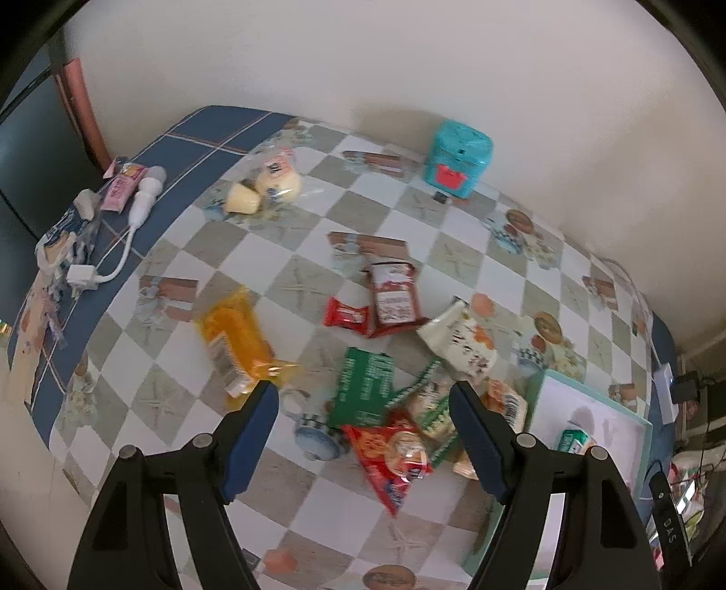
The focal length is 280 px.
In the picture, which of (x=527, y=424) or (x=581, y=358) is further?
(x=581, y=358)

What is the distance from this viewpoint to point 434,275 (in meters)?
0.306

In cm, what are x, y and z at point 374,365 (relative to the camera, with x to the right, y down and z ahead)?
(1.0, 4.5, 23.2)

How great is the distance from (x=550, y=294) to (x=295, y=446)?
1.186 feet

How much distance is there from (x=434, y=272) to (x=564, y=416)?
23.8cm

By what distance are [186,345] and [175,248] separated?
0.131 meters

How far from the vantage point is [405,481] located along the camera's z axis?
6.80 inches

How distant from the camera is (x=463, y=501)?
0.210m

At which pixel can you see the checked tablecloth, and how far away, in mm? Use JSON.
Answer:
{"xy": [290, 253], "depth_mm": 297}

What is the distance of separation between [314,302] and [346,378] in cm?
8.8

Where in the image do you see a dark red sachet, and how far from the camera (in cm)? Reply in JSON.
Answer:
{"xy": [392, 299], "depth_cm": 26.1}

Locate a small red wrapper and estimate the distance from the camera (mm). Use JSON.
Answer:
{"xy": [345, 314], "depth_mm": 258}

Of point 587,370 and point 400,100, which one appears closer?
point 587,370

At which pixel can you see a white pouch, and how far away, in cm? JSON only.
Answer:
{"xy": [458, 341], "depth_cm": 25.7}

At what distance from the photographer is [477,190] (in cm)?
38.3

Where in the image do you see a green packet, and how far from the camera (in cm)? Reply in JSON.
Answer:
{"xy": [363, 390], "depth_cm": 22.3}

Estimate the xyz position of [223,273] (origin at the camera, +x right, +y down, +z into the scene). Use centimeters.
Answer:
(-15.2, -4.3, 27.7)

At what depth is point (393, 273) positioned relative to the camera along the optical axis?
0.886 feet

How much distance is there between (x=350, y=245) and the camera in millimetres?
310

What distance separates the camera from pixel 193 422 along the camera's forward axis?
0.697ft

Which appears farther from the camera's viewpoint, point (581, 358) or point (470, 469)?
point (581, 358)

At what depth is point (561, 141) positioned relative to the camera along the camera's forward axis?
26.6 cm

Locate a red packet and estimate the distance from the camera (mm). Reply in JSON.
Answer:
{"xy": [389, 454], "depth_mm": 176}
